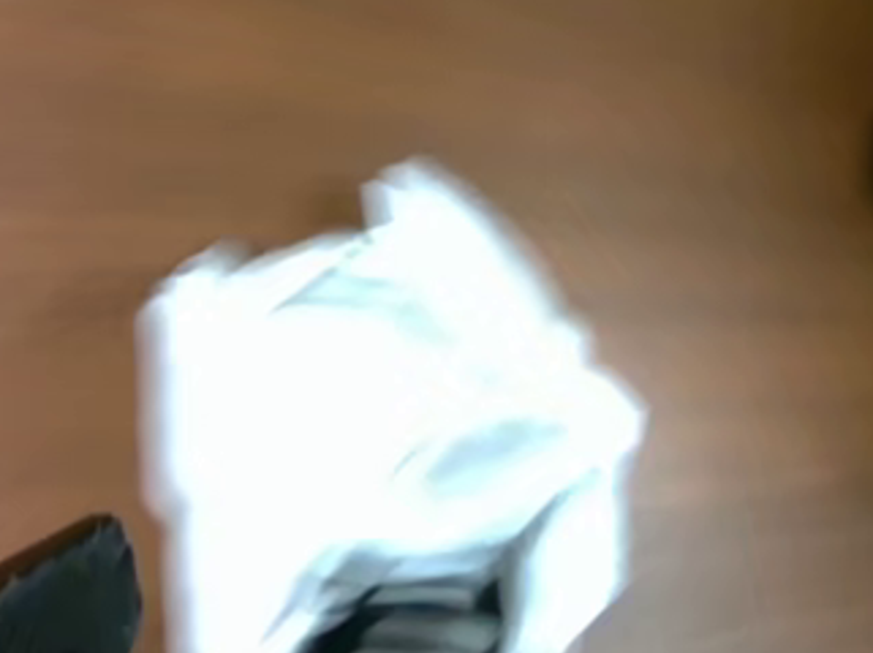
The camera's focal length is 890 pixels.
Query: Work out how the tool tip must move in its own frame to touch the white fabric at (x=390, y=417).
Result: 8 cm to the left, 17 cm down and 24 cm forward.
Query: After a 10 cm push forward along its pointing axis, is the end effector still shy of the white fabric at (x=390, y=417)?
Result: Yes.
